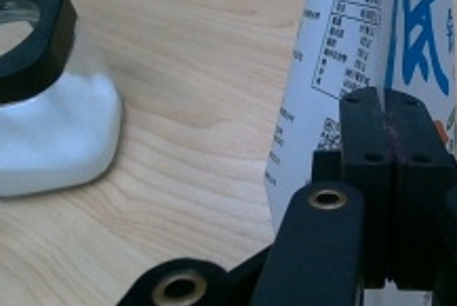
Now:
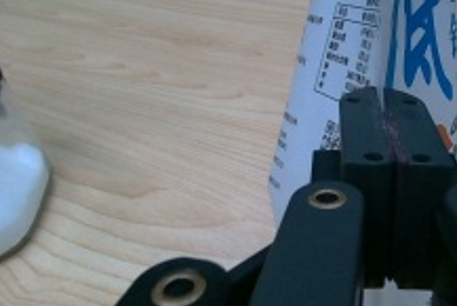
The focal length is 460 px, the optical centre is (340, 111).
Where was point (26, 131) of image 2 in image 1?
[97, 60]
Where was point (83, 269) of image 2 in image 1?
[166, 194]
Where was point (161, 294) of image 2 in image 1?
on the gripper
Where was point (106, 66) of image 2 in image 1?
out of view
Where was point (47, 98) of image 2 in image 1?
[102, 19]
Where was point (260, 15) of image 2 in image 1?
out of view
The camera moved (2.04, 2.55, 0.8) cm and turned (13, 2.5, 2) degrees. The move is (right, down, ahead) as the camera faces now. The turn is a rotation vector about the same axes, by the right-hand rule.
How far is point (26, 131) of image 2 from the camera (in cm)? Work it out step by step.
Same point in image 1: (97, 60)
Lens distortion: small
Corrected for the turn = (97, 60) rotated by (-13, -2.5, -2) degrees = (70, 174)
Parallax in x = 70 − 26 = 44 px
Pixels from centre = 70 − 340 = -270 px
Depth = (focal length × move right − pixels from centre × move ahead) / parallax = (460 × 2.04 − (-270) × 0.8) / 44 = (938.4 − (-216)) / 44 = 1154.4 / 44 = 26.2 cm
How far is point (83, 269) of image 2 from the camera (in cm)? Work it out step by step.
Same point in image 1: (166, 194)
Lens distortion: small
Corrected for the turn = (166, 194) rotated by (-13, -2.5, -2) degrees = (134, 318)
Parallax in x = 134 − 83 = 51 px
Pixels from centre = 134 − 340 = -206 px
Depth = (focal length × move right − pixels from centre × move ahead) / parallax = (460 × 2.04 − (-206) × 0.8) / 51 = (938.4 − (-164.8)) / 51 = 1103.2 / 51 = 21.6 cm
